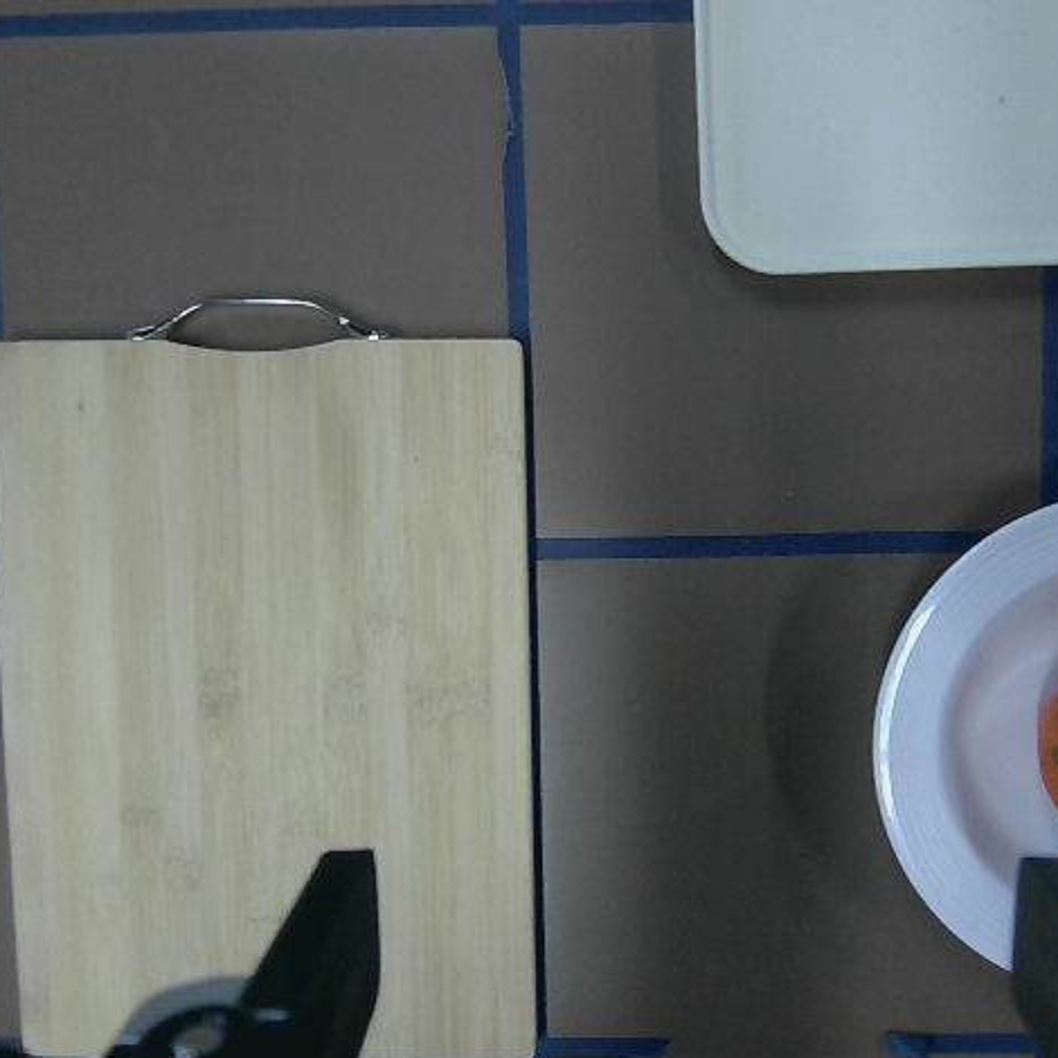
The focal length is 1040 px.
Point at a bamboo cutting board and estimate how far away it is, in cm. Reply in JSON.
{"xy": [259, 550], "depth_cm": 47.6}
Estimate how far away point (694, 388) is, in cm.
47.6
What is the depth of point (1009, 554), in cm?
44.8
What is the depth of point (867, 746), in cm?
48.7
